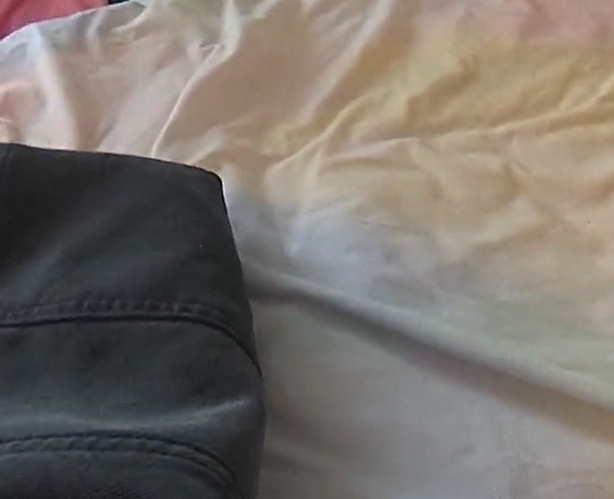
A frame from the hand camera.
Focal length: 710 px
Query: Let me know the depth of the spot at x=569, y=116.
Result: around 43.3 cm
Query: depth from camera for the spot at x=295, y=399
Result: around 26.7 cm
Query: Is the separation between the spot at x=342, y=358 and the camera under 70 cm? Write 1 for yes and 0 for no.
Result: 1
